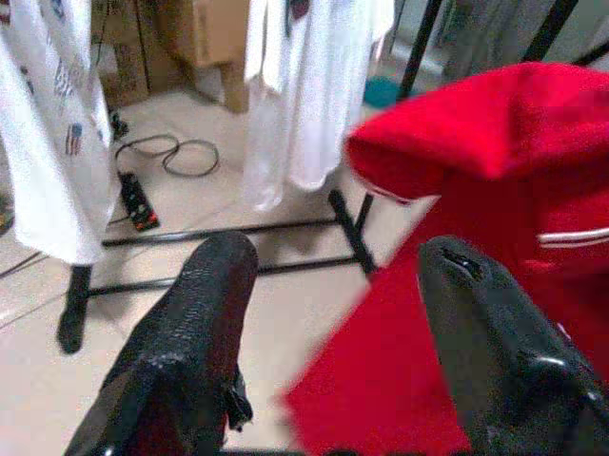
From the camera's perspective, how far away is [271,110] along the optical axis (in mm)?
552

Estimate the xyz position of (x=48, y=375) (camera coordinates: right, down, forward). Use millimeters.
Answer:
(-448, 255, 666)

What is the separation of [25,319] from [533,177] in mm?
865

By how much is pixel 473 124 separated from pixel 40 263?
35.50 inches

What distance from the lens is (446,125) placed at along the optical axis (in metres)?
0.251

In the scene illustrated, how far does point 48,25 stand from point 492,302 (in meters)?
0.663

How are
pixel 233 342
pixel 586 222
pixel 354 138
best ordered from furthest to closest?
pixel 354 138 → pixel 586 222 → pixel 233 342

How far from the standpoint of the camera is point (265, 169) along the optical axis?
0.614m

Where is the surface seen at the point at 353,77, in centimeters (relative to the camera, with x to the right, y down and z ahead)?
(8.2, -26.5, 67.1)

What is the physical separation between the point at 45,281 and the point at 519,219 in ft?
2.892

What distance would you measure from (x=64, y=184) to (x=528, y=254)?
23.20 inches

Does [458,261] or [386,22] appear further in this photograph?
[386,22]

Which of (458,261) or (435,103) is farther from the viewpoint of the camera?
(435,103)

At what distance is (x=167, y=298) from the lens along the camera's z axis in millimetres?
70

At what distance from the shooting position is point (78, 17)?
1.806 feet

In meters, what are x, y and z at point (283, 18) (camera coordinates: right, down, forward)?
(-0.028, -0.247, 0.450)

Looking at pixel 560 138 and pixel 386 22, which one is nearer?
pixel 560 138

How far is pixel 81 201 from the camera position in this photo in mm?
613

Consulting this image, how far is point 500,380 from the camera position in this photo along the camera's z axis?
0.063m

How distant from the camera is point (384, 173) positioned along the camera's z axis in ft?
0.976

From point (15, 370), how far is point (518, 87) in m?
0.832

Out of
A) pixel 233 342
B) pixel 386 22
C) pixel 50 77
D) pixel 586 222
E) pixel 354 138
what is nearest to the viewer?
pixel 233 342

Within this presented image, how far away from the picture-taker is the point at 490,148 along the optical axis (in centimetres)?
23.5
